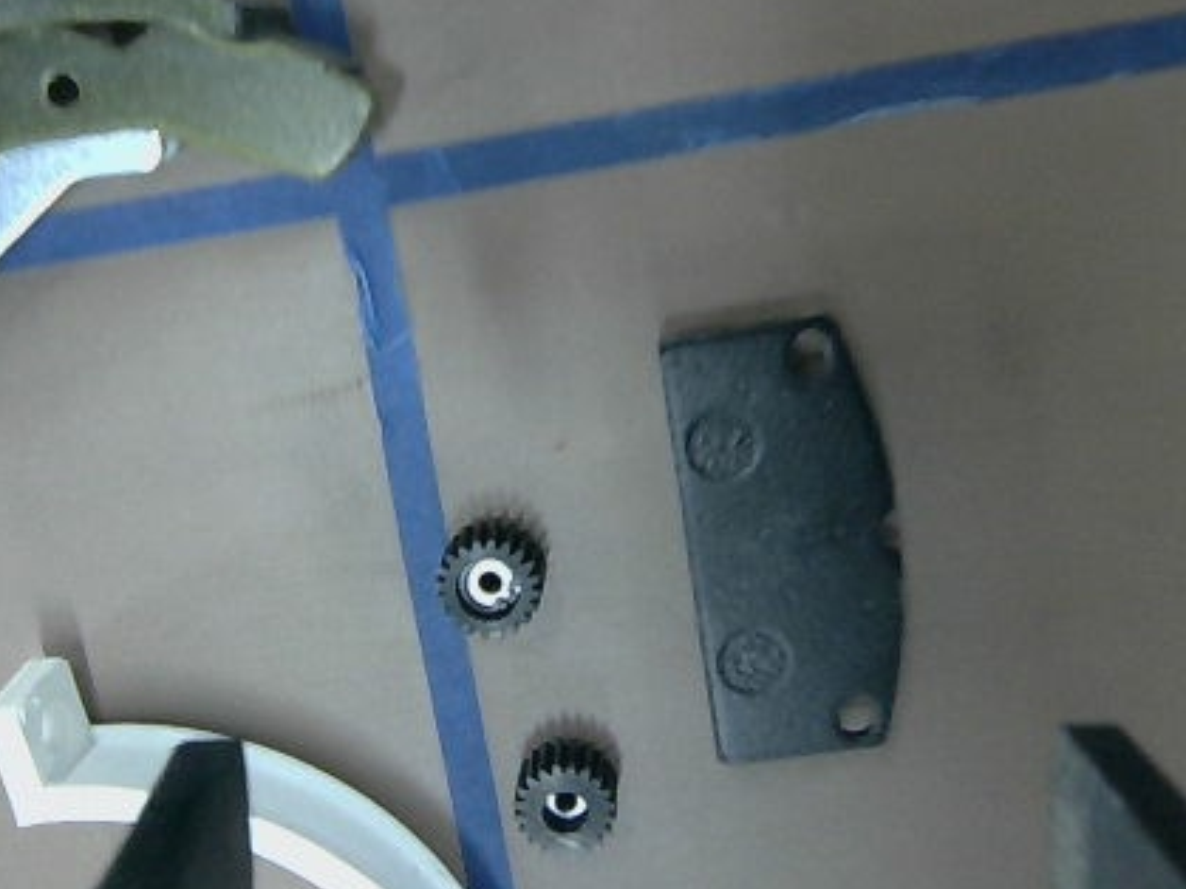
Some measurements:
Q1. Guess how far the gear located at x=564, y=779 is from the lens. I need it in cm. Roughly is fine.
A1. 27 cm

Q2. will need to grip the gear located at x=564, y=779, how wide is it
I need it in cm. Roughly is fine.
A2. 2 cm

